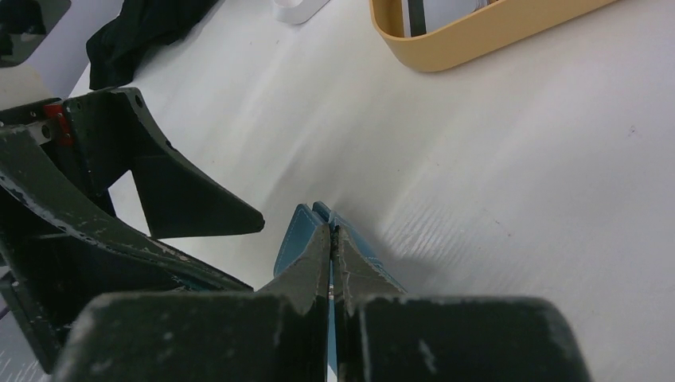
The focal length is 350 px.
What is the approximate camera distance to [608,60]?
18.5 cm

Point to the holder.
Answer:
(296, 239)

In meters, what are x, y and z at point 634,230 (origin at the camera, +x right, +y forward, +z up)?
(0.140, 0.159, -0.018)

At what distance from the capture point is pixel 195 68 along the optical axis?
0.43 meters

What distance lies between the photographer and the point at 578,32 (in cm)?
19.8

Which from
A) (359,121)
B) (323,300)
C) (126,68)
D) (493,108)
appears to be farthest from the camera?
(126,68)

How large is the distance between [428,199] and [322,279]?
14.4 centimetres

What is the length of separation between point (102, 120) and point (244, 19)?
266 millimetres

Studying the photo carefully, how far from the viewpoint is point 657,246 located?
15.4 cm

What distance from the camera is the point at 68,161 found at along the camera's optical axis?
0.551ft

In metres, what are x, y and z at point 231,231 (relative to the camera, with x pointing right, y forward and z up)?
(-0.072, 0.237, -0.027)

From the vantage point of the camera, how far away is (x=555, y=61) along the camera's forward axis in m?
0.20

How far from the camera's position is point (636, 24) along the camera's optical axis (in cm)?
18.3

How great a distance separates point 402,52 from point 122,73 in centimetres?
47.3

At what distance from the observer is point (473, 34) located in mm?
203

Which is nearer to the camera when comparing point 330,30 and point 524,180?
point 524,180

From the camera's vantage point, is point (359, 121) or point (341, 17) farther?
point (341, 17)

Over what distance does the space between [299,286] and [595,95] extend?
0.641 feet
